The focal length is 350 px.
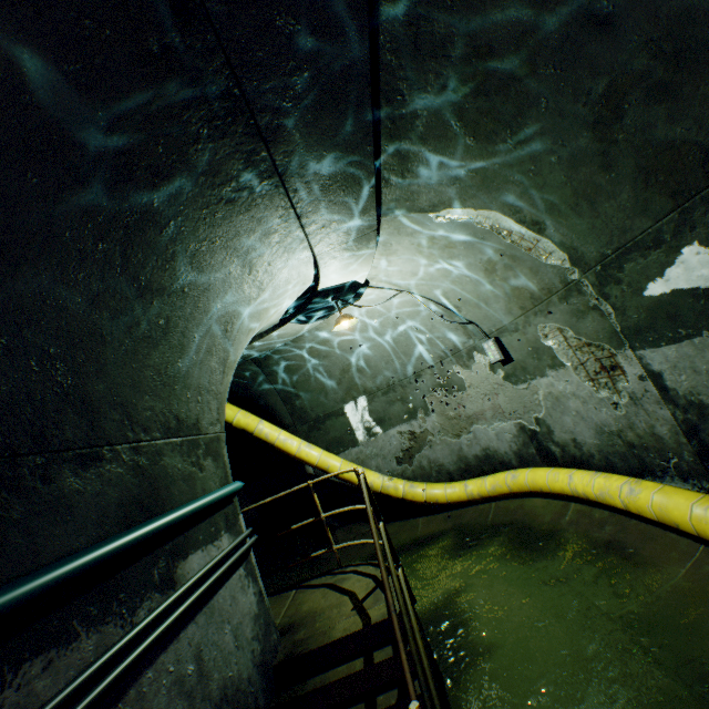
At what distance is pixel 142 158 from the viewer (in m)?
2.07

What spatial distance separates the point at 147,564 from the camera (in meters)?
2.39

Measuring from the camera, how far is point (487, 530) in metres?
6.19

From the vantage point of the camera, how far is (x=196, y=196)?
2559mm

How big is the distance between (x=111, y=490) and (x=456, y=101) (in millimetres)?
3678

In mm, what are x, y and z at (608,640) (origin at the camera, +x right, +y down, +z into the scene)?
(2359, 2657, 3289)

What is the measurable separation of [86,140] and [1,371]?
1.22 meters

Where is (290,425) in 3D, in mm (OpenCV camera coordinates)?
(-1539, 1726, 8562)

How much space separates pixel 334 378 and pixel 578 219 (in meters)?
5.84

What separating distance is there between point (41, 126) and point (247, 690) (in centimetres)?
398

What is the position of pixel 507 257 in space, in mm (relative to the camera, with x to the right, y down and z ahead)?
(1958, -1237, 4523)

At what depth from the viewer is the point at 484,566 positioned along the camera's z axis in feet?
17.8

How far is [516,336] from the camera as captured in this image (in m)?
5.60

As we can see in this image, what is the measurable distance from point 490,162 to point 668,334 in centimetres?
226

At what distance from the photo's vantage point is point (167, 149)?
2156 mm

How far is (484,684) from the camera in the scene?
340 cm

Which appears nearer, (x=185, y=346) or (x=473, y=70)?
(x=473, y=70)

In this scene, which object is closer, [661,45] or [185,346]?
[661,45]

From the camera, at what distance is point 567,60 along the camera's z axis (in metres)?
2.24

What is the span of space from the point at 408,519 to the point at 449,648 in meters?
3.67

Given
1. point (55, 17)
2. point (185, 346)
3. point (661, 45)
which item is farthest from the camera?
point (185, 346)

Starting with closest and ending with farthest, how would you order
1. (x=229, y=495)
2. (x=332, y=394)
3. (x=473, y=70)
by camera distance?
(x=473, y=70)
(x=229, y=495)
(x=332, y=394)

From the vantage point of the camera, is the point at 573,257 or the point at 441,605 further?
the point at 441,605
